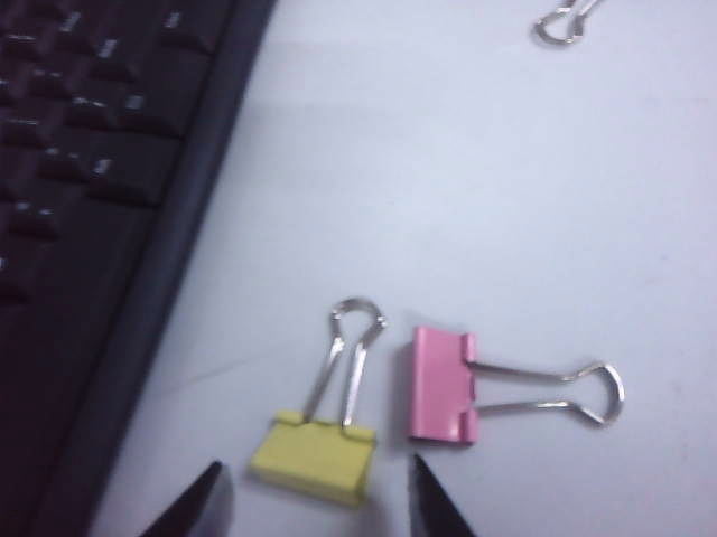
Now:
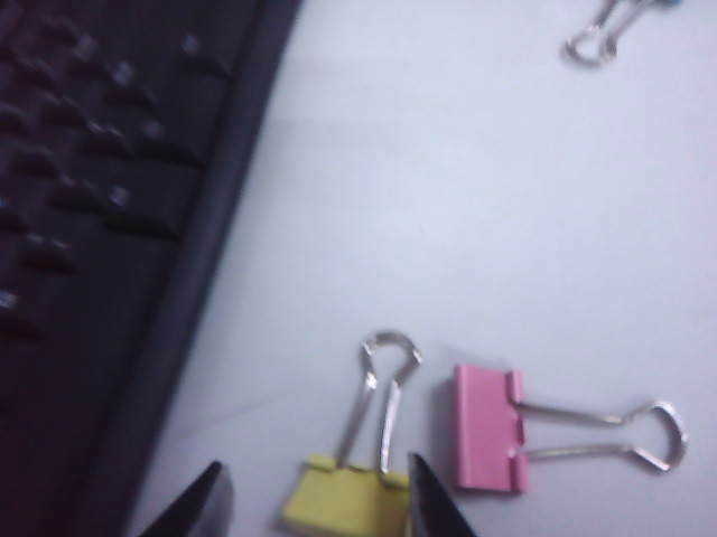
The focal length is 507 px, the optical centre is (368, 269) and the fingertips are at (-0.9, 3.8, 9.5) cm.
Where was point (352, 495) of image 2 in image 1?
[316, 446]
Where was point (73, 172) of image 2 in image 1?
[57, 143]
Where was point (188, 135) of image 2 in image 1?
[169, 109]
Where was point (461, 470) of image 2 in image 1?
[415, 423]
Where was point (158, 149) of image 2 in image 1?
[140, 122]
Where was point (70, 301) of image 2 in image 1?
[54, 265]
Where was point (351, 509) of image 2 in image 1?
[315, 459]
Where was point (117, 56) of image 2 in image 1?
[102, 31]
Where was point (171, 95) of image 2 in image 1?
[154, 70]
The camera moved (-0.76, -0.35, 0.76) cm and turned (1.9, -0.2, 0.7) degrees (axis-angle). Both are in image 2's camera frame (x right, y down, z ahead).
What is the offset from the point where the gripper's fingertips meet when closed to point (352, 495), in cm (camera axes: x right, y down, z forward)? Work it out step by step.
In image 1: (316, 446)
Lens distortion: small
Without the rotation = (316, 446) rotated by (-1.9, 0.2, -0.7) degrees = (319, 466)
Disparity in x = 319 - 352 = -33 px
Pixels from centre = 319 - 368 = -49 px
Depth = (focal length * move right - pixels from centre * move ahead) / disparity = (507 * (-0.76) - (-49) * 0.76) / (-33) = (-385.32 - (-37.24)) / (-33) = -348.08 / (-33) = 10.5 cm
Right of the camera = (x - centre x) * depth / focal length = (352 - 368) * 10.5 / 507 = -0.3 cm
Down from the camera = (y - centre y) * depth / focal length = (495 - 269) * 10.5 / 507 = 4.7 cm
Offset = (right, down, depth) - fingertips = (-0.3, 4.7, 10.5) - (-0.9, 3.8, 9.5) = (0.6, 0.9, 1.0) cm
Would closing now pinch that exact spot? maybe
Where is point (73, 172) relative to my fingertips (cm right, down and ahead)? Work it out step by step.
In image 1: (57, 143)
Lens distortion: small, but the parallax is too slight for a reliable depth
Estimated depth ~ 13.9 cm
Right of the camera = (x - centre x) * depth / focal length = (73 - 368) * 13.9 / 507 = -8.1 cm
Down from the camera = (y - centre y) * depth / focal length = (172 - 269) * 13.9 / 507 = -2.7 cm
Offset = (right, down, depth) - fingertips = (-8.1, -2.7, 13.9) - (-0.9, 3.8, 9.5) = (-7.2, -6.5, 4.4) cm
Would closing now pinch that exact spot? no
